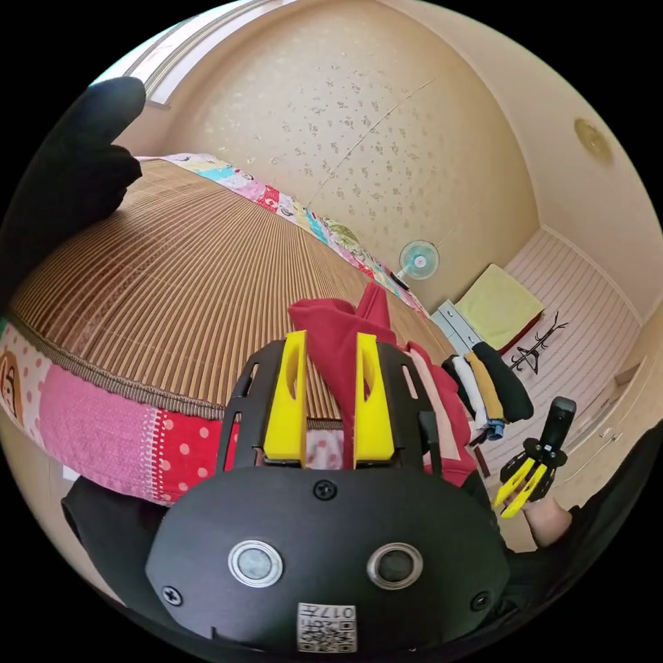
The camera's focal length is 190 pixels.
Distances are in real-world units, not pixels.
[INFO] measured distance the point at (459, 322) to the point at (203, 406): 10.6 feet.
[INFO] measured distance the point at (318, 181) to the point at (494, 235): 8.6 feet.
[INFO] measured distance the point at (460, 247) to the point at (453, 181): 3.1 feet.
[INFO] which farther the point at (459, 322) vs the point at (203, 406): The point at (459, 322).
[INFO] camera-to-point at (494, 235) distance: 6.8 feet.
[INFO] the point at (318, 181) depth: 4.9 feet.
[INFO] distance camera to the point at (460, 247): 7.2 feet.
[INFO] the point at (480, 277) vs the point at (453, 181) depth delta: 3.5 feet.
